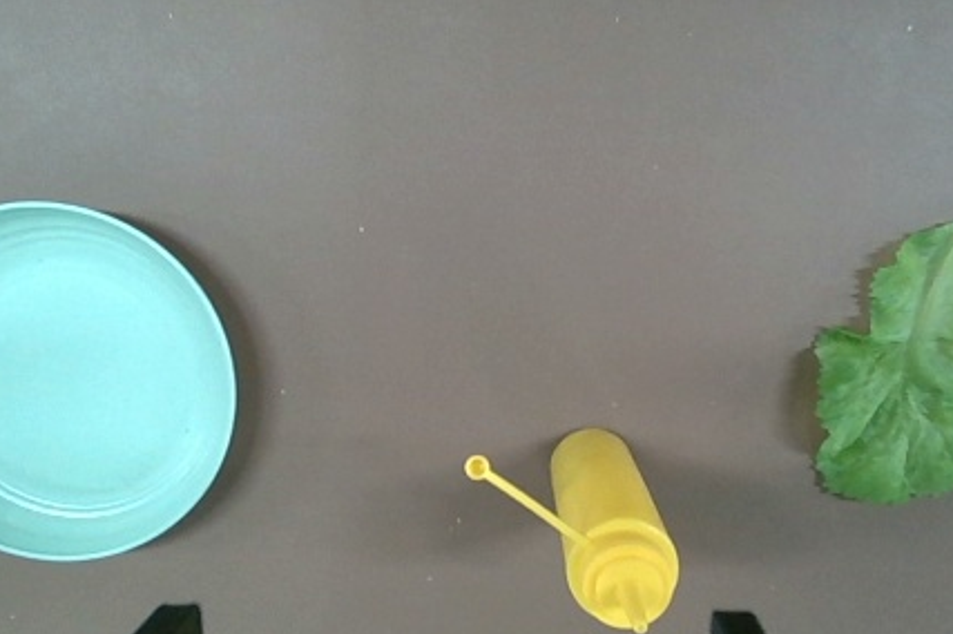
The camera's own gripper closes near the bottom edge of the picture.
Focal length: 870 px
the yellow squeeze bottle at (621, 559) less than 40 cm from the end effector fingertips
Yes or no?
Yes.
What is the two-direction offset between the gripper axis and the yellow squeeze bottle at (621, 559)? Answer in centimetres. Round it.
5 cm to the right, 6 cm down.
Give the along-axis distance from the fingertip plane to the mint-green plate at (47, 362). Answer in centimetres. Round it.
32 cm.
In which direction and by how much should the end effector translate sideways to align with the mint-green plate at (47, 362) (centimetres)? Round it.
25 cm to the left.
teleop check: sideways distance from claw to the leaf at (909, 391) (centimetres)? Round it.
23 cm to the right.
